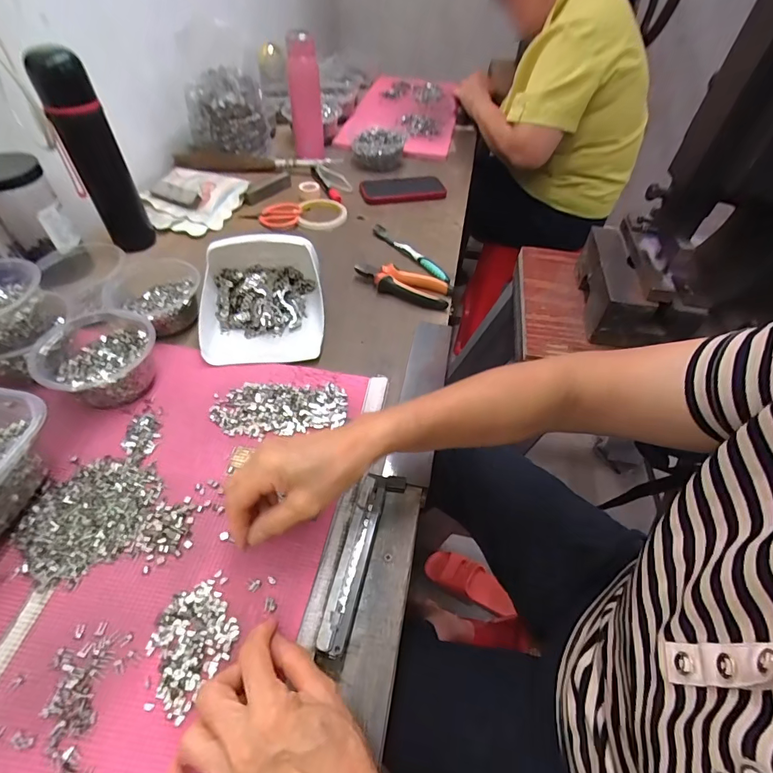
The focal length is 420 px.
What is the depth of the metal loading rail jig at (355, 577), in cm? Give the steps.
Opposite edges: (386, 477), (320, 655)
Physical span across the line of sight: about 16.5 cm
Span in pixels = sqrt((386 - 320)^2 + (655 - 477)^2) = 190 px
Depth = focal length * physical span / span in pixels = 420 * 16.5 / 190 = 36.5 cm
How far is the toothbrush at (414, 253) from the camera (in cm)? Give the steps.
Opposite edges: (373, 227), (450, 282)
Physical span across the line of sight: about 15.6 cm
Span in pixels = sqrt((450 - 373)^2 + (282 - 227)^2) = 95 px
Depth = focal length * physical span / span in pixels = 420 * 15.6 / 95 = 69.0 cm
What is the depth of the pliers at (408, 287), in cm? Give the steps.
Opposite edges: (354, 270), (449, 300)
Physical span across the line of sight: about 15.0 cm
Span in pixels = sqrt((449 - 354)^2 + (300 - 270)^2) = 100 px
Depth = focal length * physical span / span in pixels = 420 * 15.0 / 100 = 63.0 cm
